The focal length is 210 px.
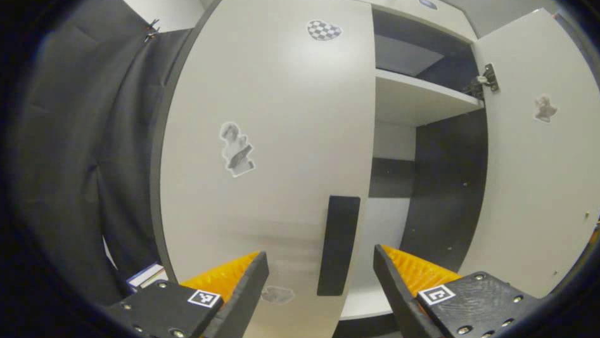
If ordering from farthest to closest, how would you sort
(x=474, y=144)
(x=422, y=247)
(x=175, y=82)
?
(x=422, y=247)
(x=474, y=144)
(x=175, y=82)

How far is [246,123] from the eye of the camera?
219 millimetres

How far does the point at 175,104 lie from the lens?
8.38 inches

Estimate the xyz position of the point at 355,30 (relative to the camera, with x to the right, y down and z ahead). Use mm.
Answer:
(76, -224, 219)

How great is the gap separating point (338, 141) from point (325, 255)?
0.472 ft

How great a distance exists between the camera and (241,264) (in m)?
0.126

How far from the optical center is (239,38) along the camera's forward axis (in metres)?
0.213

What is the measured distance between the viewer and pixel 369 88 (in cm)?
22.3

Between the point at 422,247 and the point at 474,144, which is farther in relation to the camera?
the point at 422,247

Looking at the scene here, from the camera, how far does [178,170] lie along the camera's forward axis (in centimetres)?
21.8

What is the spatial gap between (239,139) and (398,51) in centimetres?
43.0

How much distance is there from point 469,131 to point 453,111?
0.193 ft

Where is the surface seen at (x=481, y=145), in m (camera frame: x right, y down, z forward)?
(0.325, -0.039, 0.255)

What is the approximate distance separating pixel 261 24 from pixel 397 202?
56.7 centimetres

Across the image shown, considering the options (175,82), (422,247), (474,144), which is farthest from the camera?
(422,247)

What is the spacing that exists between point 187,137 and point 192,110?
1.54 inches

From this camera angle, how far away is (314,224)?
0.227 meters

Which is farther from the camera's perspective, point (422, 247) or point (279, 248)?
point (422, 247)

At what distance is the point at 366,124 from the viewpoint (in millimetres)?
226

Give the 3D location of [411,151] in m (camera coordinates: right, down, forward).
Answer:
(0.311, -0.052, 0.504)

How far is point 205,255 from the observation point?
22.6 centimetres

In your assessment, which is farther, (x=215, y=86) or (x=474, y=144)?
(x=474, y=144)

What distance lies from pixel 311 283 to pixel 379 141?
41.8cm
